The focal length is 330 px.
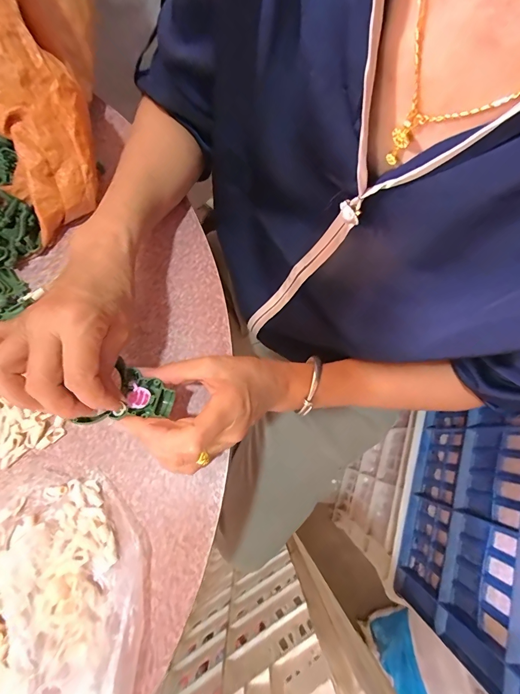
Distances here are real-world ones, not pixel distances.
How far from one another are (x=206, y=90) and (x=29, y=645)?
0.46 m

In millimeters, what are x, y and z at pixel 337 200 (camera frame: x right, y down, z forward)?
(59, -112, 257)

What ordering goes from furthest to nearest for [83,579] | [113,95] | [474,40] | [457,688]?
[457,688] → [113,95] → [83,579] → [474,40]

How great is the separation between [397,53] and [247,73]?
122 millimetres

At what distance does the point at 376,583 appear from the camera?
0.93 metres

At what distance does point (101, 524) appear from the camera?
28.1 cm

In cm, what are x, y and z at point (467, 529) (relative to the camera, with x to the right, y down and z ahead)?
(27.9, 24.6, 45.1)

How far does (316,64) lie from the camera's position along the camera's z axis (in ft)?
0.65

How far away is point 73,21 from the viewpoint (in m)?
0.34

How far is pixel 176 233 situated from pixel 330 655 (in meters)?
0.43

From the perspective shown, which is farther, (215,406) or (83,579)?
(83,579)

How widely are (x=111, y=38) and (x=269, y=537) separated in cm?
76.9

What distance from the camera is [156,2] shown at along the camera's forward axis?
48.9cm

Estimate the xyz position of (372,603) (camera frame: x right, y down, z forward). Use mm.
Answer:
(306, 699, 912)

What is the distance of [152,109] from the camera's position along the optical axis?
0.33 meters

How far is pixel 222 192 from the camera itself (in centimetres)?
35.2

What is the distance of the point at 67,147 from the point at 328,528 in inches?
39.29

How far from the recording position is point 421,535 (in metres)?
0.57

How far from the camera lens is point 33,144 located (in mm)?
318

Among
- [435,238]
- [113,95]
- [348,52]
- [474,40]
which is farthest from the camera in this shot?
[113,95]

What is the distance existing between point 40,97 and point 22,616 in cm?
42.3

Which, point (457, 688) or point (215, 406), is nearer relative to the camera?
point (215, 406)

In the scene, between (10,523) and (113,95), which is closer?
(10,523)
